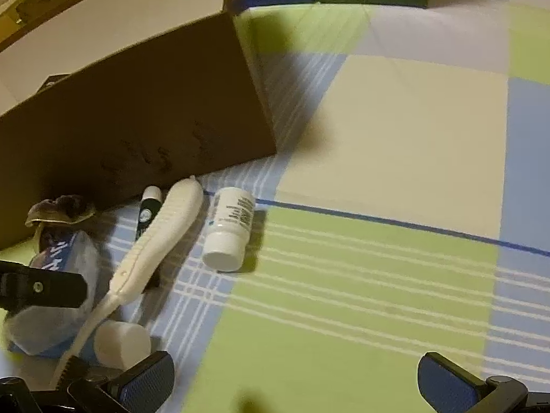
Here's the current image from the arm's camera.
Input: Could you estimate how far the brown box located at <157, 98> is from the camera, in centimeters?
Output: 21.1 cm.
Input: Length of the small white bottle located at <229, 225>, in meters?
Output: 0.052 m.
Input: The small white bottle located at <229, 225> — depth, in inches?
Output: 8.8 in.
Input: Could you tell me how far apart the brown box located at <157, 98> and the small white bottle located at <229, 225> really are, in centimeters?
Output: 9.1 cm.
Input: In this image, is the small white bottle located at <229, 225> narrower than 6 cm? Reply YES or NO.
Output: YES.
